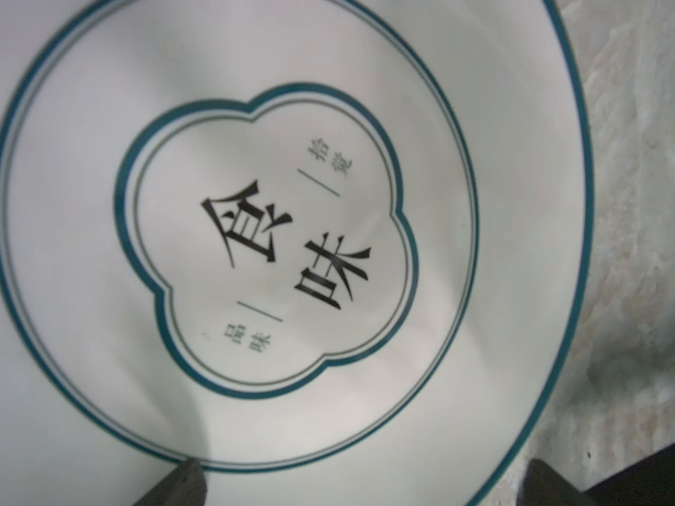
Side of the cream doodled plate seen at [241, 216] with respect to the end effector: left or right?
Left.
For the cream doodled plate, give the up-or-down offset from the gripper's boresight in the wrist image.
59mm up.
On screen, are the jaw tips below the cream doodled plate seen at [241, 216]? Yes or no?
Yes.
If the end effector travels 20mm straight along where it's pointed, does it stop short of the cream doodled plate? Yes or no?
Yes.
